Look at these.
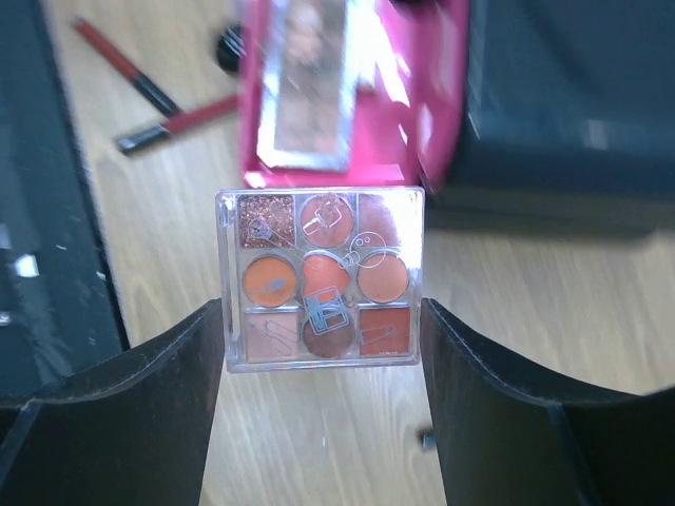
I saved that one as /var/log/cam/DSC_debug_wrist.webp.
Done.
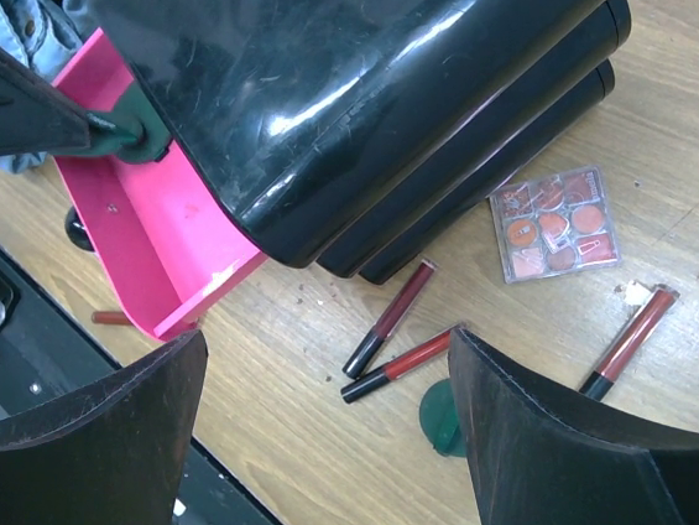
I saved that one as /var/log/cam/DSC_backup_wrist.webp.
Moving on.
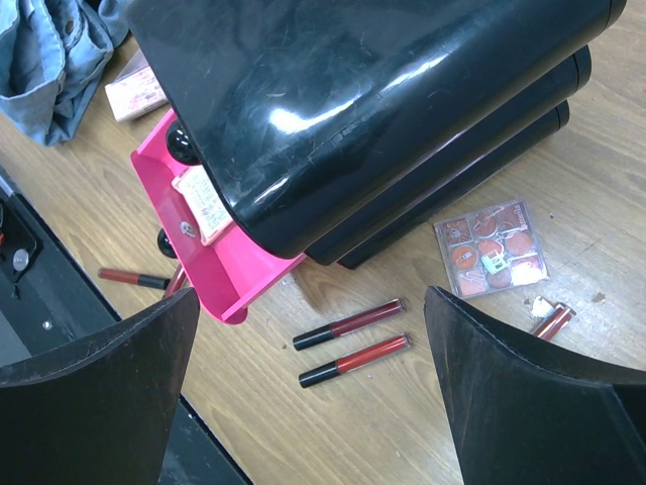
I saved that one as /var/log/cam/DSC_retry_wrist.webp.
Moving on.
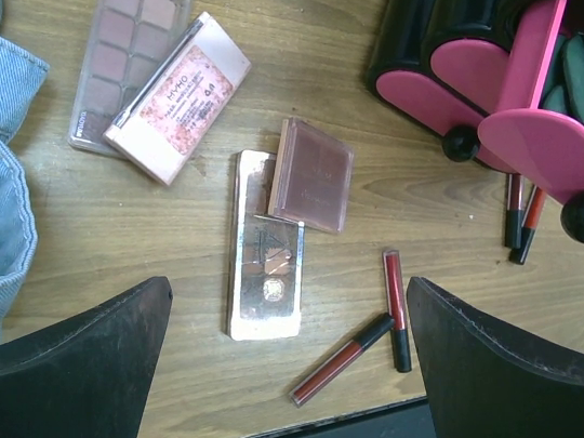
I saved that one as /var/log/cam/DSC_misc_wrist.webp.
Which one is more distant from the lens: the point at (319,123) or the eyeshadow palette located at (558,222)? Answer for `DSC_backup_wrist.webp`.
the eyeshadow palette located at (558,222)
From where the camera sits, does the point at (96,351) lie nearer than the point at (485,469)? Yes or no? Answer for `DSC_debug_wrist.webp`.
no
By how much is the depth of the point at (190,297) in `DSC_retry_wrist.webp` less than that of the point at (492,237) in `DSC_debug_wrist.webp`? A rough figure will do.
20 centimetres
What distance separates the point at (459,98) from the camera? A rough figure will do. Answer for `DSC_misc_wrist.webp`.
31 centimetres
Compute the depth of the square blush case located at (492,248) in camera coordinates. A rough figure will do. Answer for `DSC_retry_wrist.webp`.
31 centimetres
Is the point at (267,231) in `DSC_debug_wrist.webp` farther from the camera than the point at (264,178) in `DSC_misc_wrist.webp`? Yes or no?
no
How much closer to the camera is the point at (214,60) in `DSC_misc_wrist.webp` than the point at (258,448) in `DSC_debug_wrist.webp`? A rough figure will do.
4 centimetres
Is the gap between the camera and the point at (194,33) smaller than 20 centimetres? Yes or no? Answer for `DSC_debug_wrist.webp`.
no
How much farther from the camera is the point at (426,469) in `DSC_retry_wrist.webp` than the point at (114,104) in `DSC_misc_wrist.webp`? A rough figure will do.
6 centimetres
